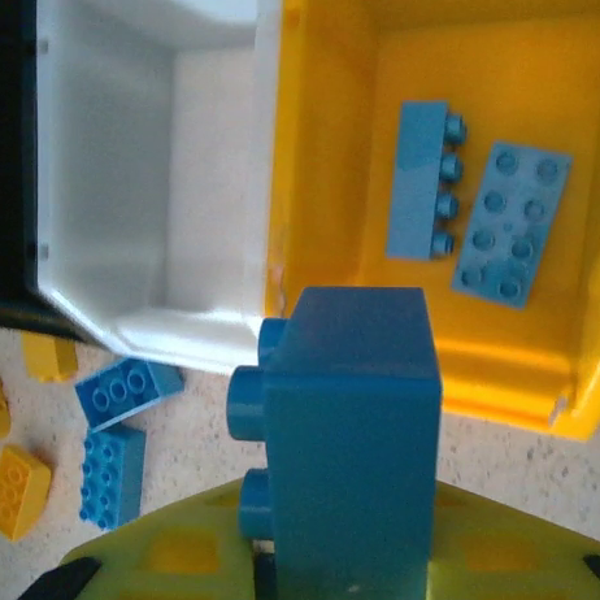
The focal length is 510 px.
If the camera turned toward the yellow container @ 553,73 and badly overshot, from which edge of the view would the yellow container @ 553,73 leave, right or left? Left
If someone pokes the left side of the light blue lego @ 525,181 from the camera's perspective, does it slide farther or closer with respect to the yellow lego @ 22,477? Farther
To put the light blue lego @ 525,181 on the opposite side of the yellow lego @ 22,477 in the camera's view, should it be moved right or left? Left
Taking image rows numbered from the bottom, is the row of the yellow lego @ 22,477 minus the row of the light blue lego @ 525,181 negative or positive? Negative
